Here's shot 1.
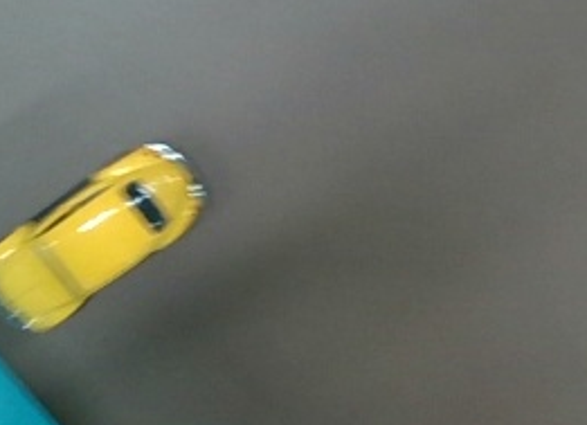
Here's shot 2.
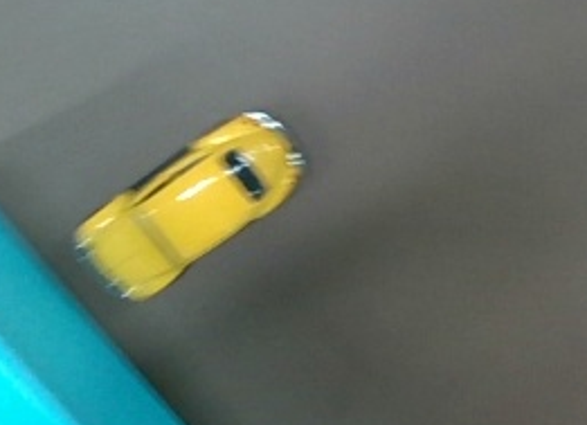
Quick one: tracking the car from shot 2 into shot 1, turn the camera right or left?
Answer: left
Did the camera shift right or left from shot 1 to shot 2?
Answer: left
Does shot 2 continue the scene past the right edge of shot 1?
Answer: no
